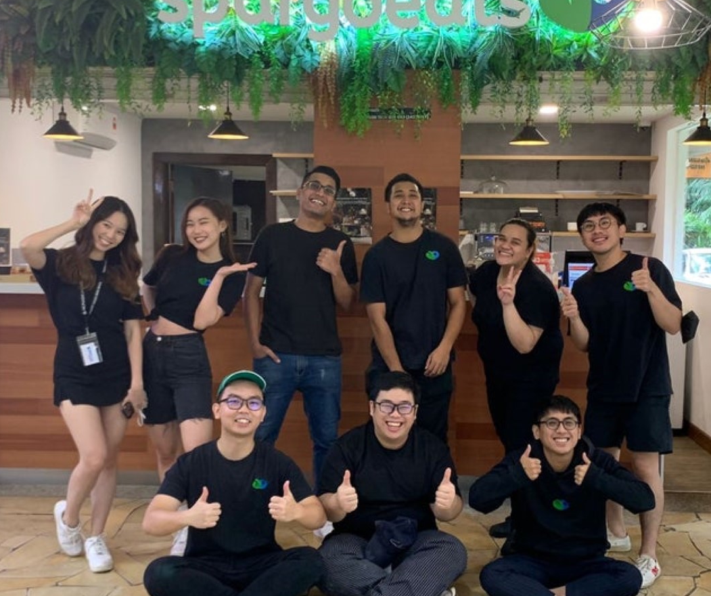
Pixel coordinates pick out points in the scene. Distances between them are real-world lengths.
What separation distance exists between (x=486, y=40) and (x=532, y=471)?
2.06 meters

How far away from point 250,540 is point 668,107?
18.1 ft

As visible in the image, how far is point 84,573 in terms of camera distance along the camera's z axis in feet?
10.4

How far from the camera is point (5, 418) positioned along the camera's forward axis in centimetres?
430

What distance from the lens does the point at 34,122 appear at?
6731mm

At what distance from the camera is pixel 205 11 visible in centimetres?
362

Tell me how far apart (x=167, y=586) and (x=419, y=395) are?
3.76 feet

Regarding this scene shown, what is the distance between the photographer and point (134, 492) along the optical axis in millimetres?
4239

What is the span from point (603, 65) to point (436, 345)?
1614 mm

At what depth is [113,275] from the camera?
322 cm

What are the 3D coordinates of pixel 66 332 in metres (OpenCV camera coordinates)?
(-1.14, 0.14, 3.19)

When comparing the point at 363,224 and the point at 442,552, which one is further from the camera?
the point at 363,224

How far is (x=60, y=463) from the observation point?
431 cm

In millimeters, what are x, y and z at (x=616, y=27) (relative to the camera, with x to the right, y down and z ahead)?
(1163, -1203, 3593)

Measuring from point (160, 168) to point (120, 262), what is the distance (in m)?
5.43

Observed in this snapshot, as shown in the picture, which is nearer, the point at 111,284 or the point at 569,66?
the point at 111,284

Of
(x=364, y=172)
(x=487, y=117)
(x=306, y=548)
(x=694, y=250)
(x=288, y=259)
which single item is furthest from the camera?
(x=487, y=117)

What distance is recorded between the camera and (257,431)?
3458mm

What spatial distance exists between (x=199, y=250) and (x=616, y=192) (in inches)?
224

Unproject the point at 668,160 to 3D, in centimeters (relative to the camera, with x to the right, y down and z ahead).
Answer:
(288, -127, 742)

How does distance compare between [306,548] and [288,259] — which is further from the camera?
[288,259]

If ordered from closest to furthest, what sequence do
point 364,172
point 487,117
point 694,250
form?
point 364,172
point 694,250
point 487,117

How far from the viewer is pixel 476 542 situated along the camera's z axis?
3588mm
